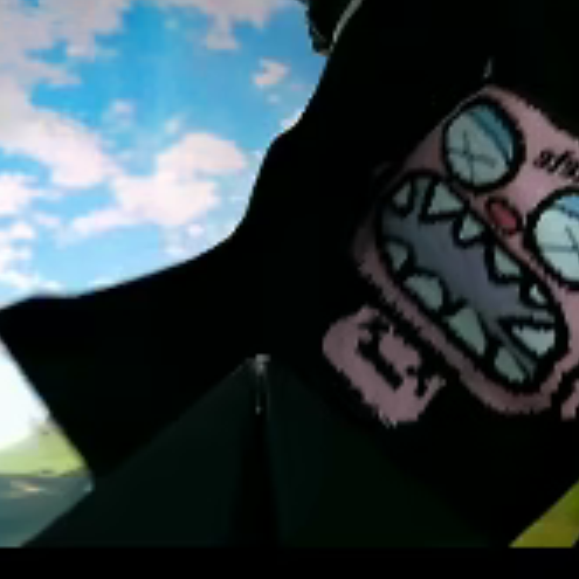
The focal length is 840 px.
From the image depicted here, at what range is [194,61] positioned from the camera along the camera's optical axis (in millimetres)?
1031

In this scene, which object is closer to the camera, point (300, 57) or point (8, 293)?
point (8, 293)

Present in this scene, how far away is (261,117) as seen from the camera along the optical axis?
1030mm

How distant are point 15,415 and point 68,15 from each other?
512 mm

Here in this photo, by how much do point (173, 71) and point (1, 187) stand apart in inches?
11.26

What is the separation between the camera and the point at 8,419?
70.6 cm

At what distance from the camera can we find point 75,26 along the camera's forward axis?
0.975 metres

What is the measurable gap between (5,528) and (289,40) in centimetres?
74.1

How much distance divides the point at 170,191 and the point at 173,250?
0.078 m

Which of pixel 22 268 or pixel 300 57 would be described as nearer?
pixel 22 268

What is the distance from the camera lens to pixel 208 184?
36.92 inches

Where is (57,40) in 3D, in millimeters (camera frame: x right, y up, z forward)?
(-267, 289, 953)

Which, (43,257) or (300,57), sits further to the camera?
(300,57)

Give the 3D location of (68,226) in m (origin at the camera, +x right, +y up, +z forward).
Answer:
(-0.221, 0.063, 0.832)

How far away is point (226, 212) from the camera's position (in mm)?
928

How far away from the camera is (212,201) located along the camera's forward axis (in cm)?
92.6

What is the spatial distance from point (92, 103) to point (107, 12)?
0.508 feet

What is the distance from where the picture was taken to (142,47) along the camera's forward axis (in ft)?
3.297

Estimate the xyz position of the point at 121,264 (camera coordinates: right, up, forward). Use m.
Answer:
(-0.168, 0.024, 0.834)

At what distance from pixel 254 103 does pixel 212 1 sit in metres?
0.177

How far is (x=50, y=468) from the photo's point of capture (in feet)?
2.299
